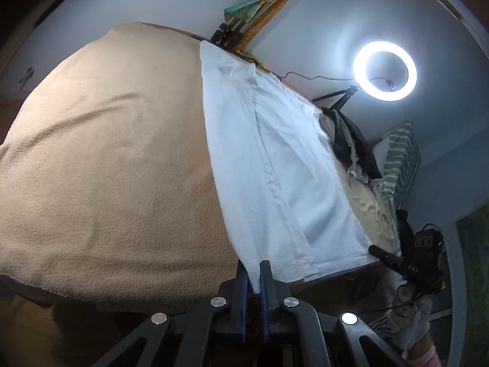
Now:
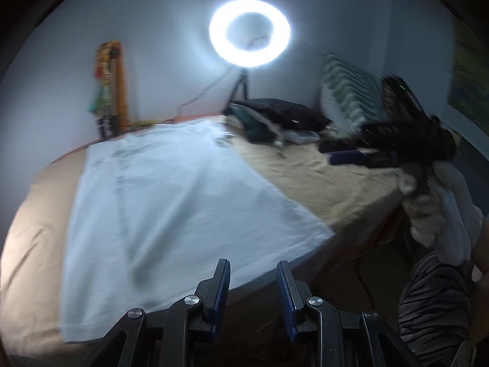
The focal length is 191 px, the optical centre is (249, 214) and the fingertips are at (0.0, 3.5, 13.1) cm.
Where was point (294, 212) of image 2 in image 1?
[363, 236]
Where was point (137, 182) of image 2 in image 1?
[269, 131]
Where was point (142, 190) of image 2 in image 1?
[274, 143]
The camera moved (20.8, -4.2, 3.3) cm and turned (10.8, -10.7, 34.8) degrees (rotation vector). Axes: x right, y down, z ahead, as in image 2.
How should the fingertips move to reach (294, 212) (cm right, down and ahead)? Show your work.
In image 1: (363, 236)
Lens distortion: too large to triangulate
Depth ≈ 24.8 cm
Right of the camera ≈ 6.0 cm
Down from the camera ≈ -0.2 cm
From the fingertips = (right, down, depth) - fingertips = (6.0, -0.2, 24.8) - (0.0, 3.5, 13.1) = (6.0, -3.7, 11.7) cm
Would closing now pinch that exact spot? no
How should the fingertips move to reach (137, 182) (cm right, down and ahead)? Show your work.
In image 1: (269, 131)
Lens distortion: too large to triangulate
Depth ≈ 27.6 cm
Right of the camera ≈ -18.8 cm
Down from the camera ≈ -5.2 cm
From the fingertips = (right, down, depth) - fingertips = (-18.8, -5.2, 27.6) - (0.0, 3.5, 13.1) = (-18.8, -8.7, 14.5) cm
Would closing now pinch that exact spot? no
